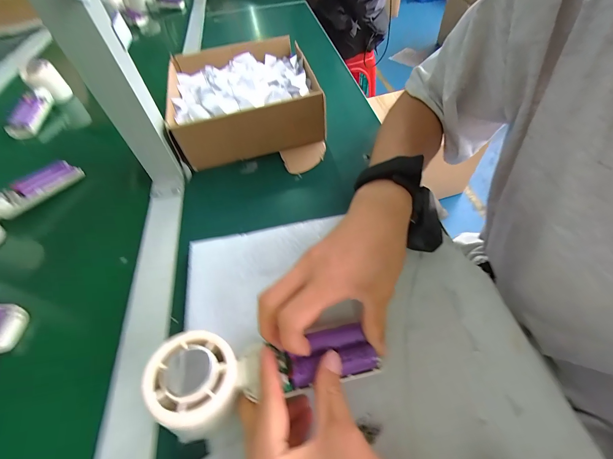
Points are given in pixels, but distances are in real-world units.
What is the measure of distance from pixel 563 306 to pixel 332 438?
0.191 metres

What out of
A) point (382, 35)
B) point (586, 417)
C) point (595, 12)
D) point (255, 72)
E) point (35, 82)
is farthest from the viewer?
point (382, 35)

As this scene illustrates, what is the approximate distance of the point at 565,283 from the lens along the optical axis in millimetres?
197

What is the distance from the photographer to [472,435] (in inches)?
7.65

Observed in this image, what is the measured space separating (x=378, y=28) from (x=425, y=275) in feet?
4.244

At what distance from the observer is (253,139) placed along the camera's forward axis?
370mm

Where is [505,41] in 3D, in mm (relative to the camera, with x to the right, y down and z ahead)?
(154, -146, 218)

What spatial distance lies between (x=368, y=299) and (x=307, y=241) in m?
0.109

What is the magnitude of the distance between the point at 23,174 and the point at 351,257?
64.7 cm

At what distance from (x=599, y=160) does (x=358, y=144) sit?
0.265 metres

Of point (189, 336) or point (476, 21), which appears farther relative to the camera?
point (476, 21)

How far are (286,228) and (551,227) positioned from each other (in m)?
0.226

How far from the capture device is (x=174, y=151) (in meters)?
0.364

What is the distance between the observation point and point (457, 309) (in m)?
0.251

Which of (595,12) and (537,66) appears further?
(537,66)

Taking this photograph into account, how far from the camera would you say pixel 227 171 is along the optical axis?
0.392 meters

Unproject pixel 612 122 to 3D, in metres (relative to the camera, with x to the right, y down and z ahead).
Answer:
(0.179, -0.063, 0.164)

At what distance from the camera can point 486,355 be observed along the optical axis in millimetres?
223

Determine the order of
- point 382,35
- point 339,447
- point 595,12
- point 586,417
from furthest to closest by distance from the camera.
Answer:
point 382,35
point 586,417
point 595,12
point 339,447

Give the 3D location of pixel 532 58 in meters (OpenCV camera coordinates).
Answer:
(0.170, -0.128, 0.211)

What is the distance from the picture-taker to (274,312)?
19.8cm

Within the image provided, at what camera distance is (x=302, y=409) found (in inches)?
8.07

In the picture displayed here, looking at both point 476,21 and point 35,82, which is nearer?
point 476,21
